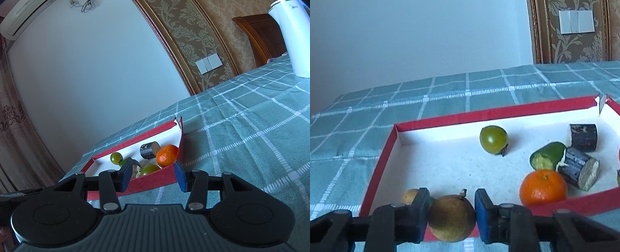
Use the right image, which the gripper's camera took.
Prompt: Between the brownish round fruit at column 451, row 218 and the spot at column 355, row 67, what's the distance?
Response: I'd say 0.816 m.

Prompt: distance from camera to the brownish round fruit at column 451, row 218?
Response: It's about 0.127 m away.

Prompt: What's the camera depth reading for the spot at column 355, row 67?
Response: Estimated at 0.812 m.

Prompt: Estimate the distance from the camera to the spot at column 588, row 147.
Response: Maybe 0.280 m.

Prompt: Can you tell how far the spot at column 354, row 214 is from the camera?
Response: 0.250 m.

Prompt: The spot at column 402, row 16 — depth?
Response: It's roughly 0.788 m from the lens.

